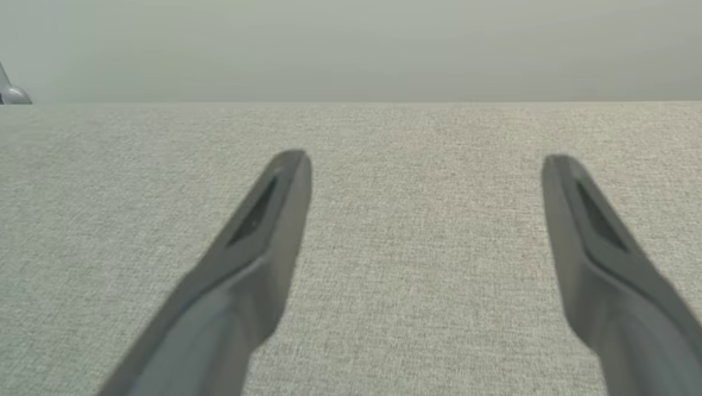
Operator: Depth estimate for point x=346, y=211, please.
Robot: About 0.347 m.
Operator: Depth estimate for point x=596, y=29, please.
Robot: About 0.582 m.
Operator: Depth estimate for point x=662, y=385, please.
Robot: About 0.066 m.
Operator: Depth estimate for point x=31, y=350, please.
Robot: About 0.298 m.
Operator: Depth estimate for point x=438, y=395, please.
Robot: About 0.246 m.
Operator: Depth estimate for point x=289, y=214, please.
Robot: About 0.097 m.
